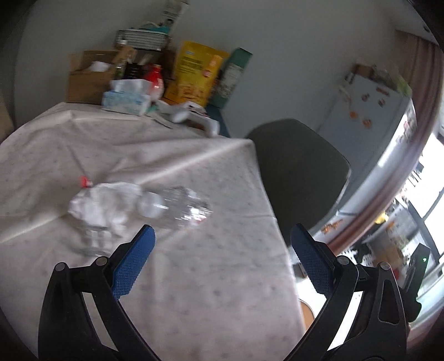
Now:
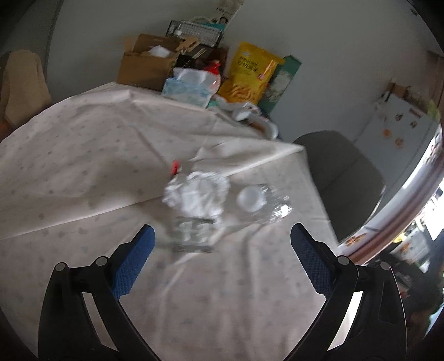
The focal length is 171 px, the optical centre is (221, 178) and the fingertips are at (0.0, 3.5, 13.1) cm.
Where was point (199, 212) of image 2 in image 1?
[100, 221]
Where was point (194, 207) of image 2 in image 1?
[94, 217]
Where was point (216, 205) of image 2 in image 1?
[120, 213]
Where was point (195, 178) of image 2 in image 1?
[101, 189]
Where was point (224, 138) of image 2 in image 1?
[151, 143]
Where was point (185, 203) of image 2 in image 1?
[86, 214]
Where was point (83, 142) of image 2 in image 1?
[30, 167]
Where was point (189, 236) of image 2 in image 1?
[97, 243]
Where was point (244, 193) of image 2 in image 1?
[145, 199]
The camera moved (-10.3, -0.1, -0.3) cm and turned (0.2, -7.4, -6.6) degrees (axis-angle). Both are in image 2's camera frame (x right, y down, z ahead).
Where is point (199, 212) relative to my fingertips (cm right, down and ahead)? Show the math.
Same point in image 1: (100, 221)
Lens distortion: too large to triangulate
Depth by eye ≈ 18.0 cm
Right of the camera = (x − centre x) × depth ÷ focal length = (199 − 221) × 18.0 ÷ 171 = -2.3 cm
Down from the camera = (y − centre y) × depth ÷ focal length = (212 − 178) × 18.0 ÷ 171 = 3.6 cm
Offset = (right, down, depth) − fingertips = (-2.3, 3.6, 18.0) − (0.0, 3.5, 13.1) = (-2.3, 0.1, 4.9) cm
Is that point where the fingertips would close? no
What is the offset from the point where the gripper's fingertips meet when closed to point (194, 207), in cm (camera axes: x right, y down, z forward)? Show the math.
Same point in image 1: (94, 217)
Lens distortion: too large to triangulate
Depth by eye ≈ 17.7 cm
Right of the camera = (x − centre x) × depth ÷ focal length = (194 − 221) × 17.7 ÷ 171 = -2.8 cm
Down from the camera = (y − centre y) × depth ÷ focal length = (207 − 178) × 17.7 ÷ 171 = 3.0 cm
Offset = (right, down, depth) − fingertips = (-2.8, 3.0, 17.7) − (0.0, 3.5, 13.1) = (-2.8, -0.5, 4.6) cm
Is that point where the fingertips would close? no
